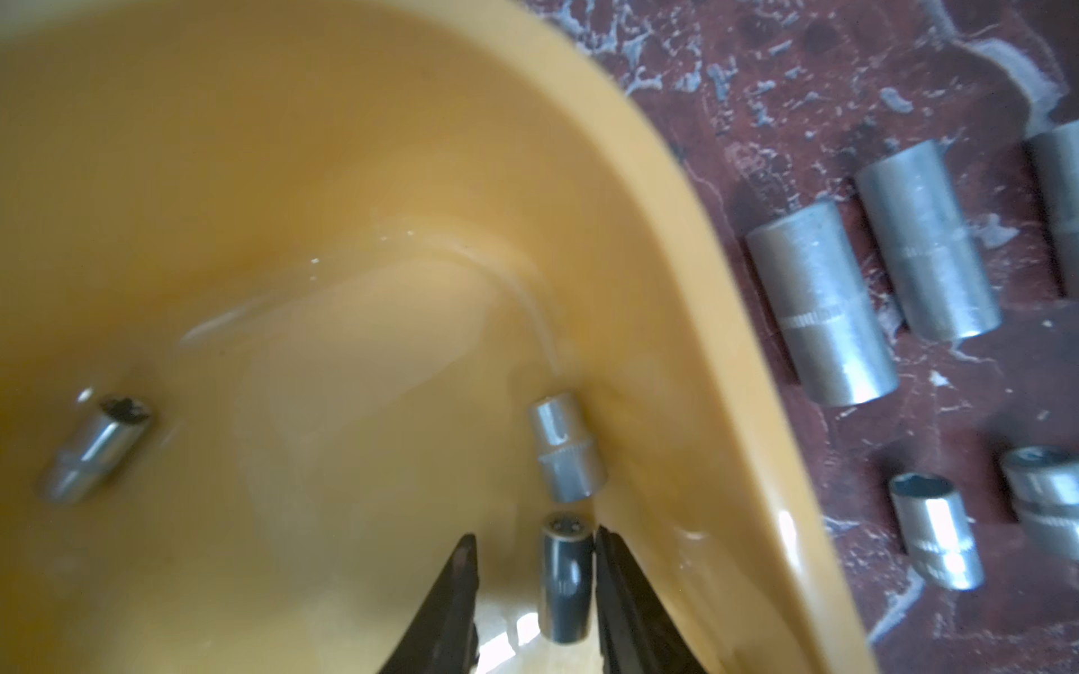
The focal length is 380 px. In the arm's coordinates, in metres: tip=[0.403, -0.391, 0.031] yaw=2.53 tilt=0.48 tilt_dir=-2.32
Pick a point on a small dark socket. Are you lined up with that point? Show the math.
Small dark socket: pixel (562, 584)
Where the gripper would land: (538, 549)
Error right in the image ≈ 0.005 m
Error up in the image ≈ -0.004 m
Image right, in the arm's axes = (cos(yaw), sin(yaw)) = (cos(2.53), sin(2.53)) = (-0.819, 0.574)
Image up, in the arm's axes = (-sin(yaw), cos(yaw)) = (-0.574, -0.819)
Move = error right × image right + error up × image up = 0.005 × (-0.819, 0.574) + (-0.004) × (-0.574, -0.819) = (-0.002, 0.006) m
New position = tip + move = (0.403, -0.391) + (-0.002, 0.006) = (0.401, -0.385) m
Distance to move = √((-0.002)² + 0.006²) = 0.006 m
Lined up (within 0.02 m)? 0.006 < 0.02, so yes
